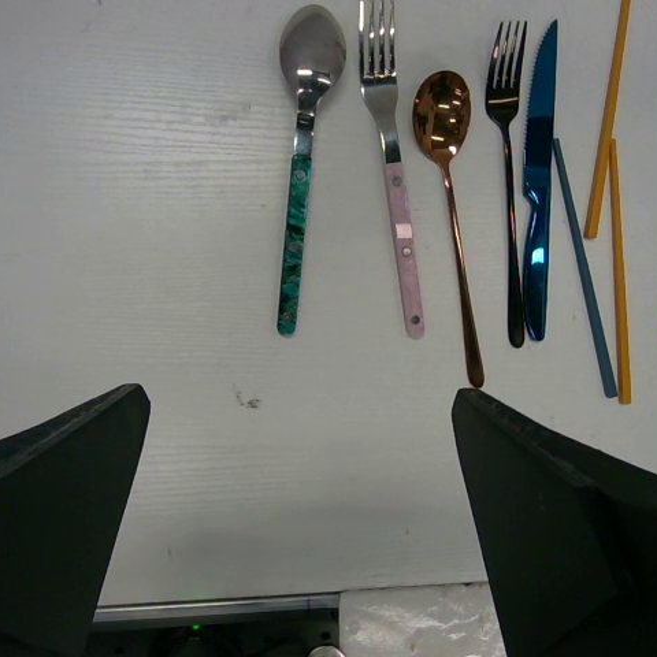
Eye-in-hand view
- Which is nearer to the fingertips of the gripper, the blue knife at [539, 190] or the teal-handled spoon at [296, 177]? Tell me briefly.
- Looks like the teal-handled spoon.
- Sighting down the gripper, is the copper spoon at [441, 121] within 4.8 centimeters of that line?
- no
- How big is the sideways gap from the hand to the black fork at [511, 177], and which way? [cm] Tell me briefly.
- Close to 13.4 centimeters right.
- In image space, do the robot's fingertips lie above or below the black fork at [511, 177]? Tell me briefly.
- The robot's fingertips appear below the black fork at [511, 177] in the photo.
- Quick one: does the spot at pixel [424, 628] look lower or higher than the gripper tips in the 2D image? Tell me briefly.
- The spot at pixel [424, 628] is lower in the 2D image.
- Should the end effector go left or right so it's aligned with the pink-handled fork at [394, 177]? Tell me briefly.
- Right.
